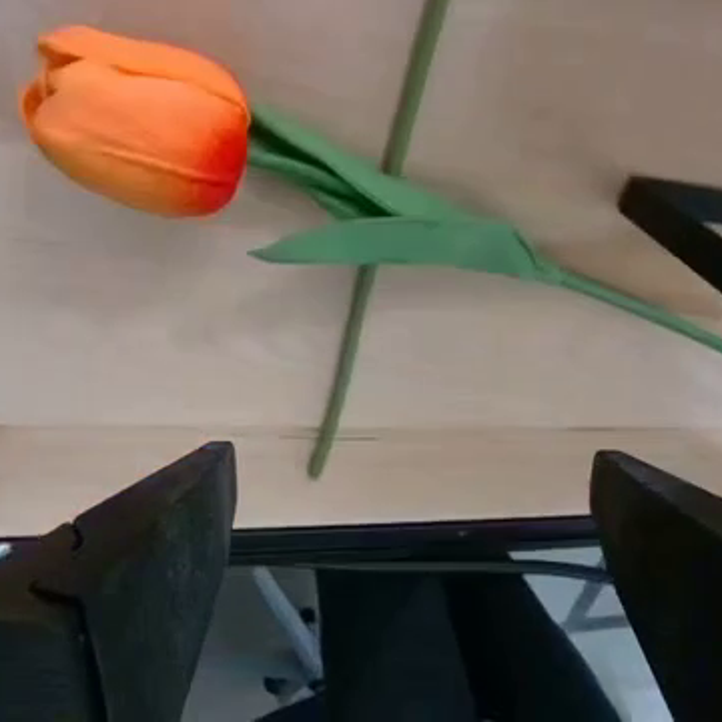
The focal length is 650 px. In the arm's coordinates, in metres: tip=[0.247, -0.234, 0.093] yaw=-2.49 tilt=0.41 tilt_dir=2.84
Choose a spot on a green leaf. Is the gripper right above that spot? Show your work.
Green leaf: pixel (402, 199)
Going straight down, the gripper lands at: (316, 227)
Offset right in the picture ≈ 0.021 m
Offset up in the picture ≈ 0.011 m
Picture right, in the arm's axes = (cos(yaw), sin(yaw)) = (cos(-2.49), sin(-2.49)) = (-0.795, -0.606)
Picture up, in the arm's axes = (-sin(yaw), cos(yaw)) = (0.606, -0.795)
Move = offset right × picture right + offset up × picture up = 0.021 × (-0.795, -0.606) + 0.011 × (0.606, -0.795) = (-0.010, -0.021) m
New position = tip + move = (0.247, -0.234) + (-0.010, -0.021) = (0.237, -0.255) m
Distance to move = √((-0.010)² + (-0.021)²) = 0.023 m
Lined up (within 0.02 m)? 0.023 ≥ 0.02, so no
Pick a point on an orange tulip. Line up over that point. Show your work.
Orange tulip: pixel (133, 109)
Going straight down, the gripper lands at: (316, 227)
Offset right in the picture ≈ -0.039 m
Offset up in the picture ≈ 0.046 m
Picture right, in the arm's axes = (cos(yaw), sin(yaw)) = (cos(-2.49), sin(-2.49)) = (-0.795, -0.606)
Picture up, in the arm's axes = (-sin(yaw), cos(yaw)) = (0.606, -0.795)
Move = offset right × picture right + offset up × picture up = -0.039 × (-0.795, -0.606) + 0.046 × (0.606, -0.795) = (0.059, -0.013) m
New position = tip + move = (0.247, -0.234) + (0.059, -0.013) = (0.306, -0.247) m
Distance to move = √(0.059² + (-0.013)²) = 0.060 m
Already lined up (within 0.02 m)? 0.060 ≥ 0.02, so no
